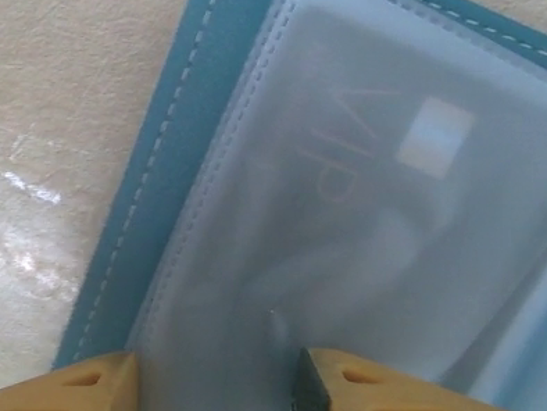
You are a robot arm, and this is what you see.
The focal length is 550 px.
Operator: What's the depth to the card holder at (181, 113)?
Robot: 8.8 cm
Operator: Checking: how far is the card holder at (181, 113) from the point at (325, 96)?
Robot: 2.3 cm
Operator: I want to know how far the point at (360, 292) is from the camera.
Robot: 9.4 cm
